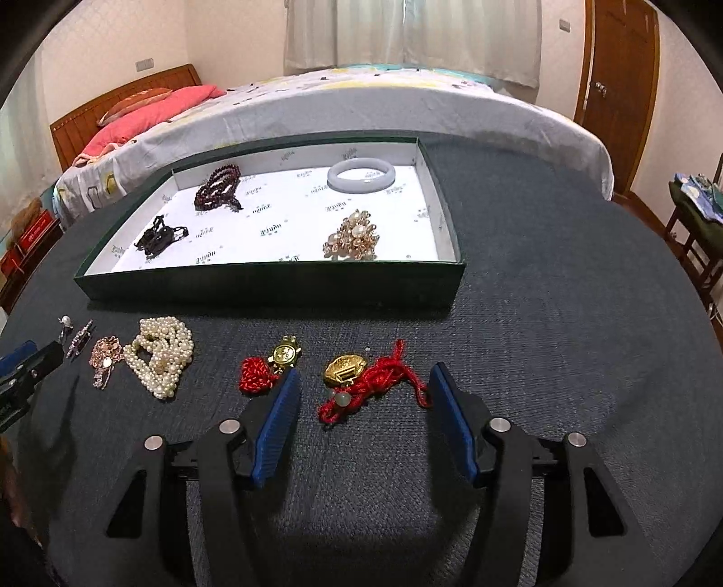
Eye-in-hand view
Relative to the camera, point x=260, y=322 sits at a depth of 15.5 cm.
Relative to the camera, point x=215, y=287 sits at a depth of 14.9 cm.
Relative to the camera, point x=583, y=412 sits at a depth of 10.5 cm.
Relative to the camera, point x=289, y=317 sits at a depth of 15.6 cm.
